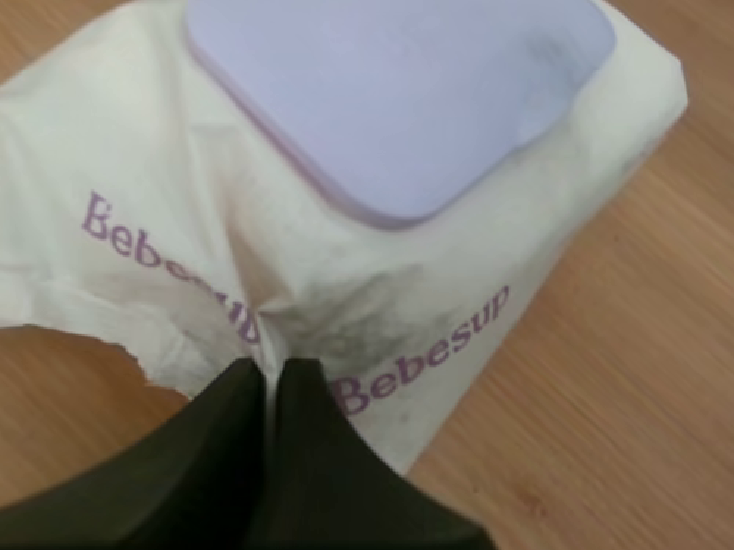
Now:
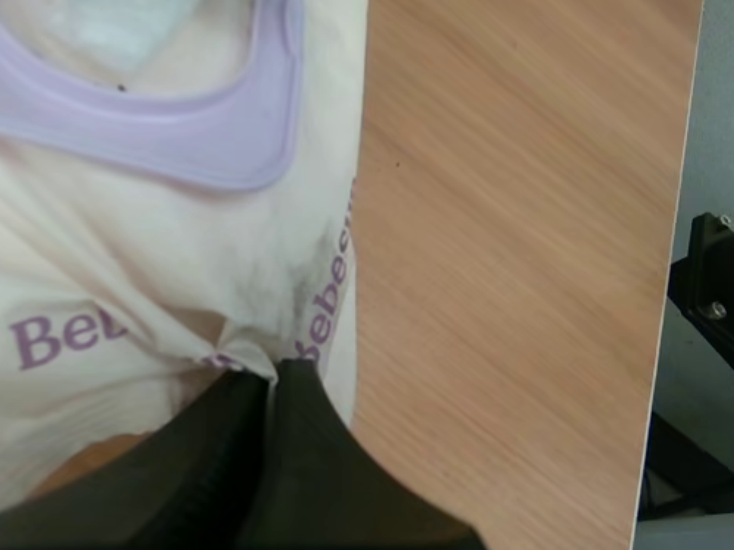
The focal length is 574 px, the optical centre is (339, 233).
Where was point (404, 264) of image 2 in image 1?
[626, 347]
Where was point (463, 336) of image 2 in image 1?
[691, 432]
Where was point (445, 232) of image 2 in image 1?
[668, 315]
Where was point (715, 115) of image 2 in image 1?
out of view
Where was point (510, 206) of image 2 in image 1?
out of view
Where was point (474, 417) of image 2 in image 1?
[709, 526]
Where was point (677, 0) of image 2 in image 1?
out of view
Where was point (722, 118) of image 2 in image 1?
out of view
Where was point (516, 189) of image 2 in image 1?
out of view
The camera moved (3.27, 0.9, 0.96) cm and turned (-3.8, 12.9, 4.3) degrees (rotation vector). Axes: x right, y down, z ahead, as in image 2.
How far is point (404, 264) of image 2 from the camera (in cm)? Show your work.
Match in image 1: (626, 347)
Lens distortion: small
Corrected for the turn = (626, 347) rotated by (3.8, -12.9, -4.3) degrees = (482, 285)
Disparity in x = 482 - 404 = 78 px
Pixels from centre = 482 - 339 = 143 px
Depth = (focal length * move right - pixels from centre * move ahead) / disparity = (574 * 3.27 - 143 * 0.96) / 78 = (1876.98 - 137.28) / 78 = 1739.7 / 78 = 22.3 cm
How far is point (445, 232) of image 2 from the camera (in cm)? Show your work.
Match in image 1: (668, 315)
Lens distortion: small
Corrected for the turn = (668, 315) rotated by (3.8, -12.9, -4.3) degrees = (516, 253)
Disparity in x = 516 - 445 = 71 px
Pixels from centre = 516 - 339 = 177 px
Depth = (focal length * move right - pixels from centre * move ahead) / disparity = (574 * 3.27 - 177 * 0.96) / 71 = (1876.98 - 169.92) / 71 = 1707.06 / 71 = 24.0 cm
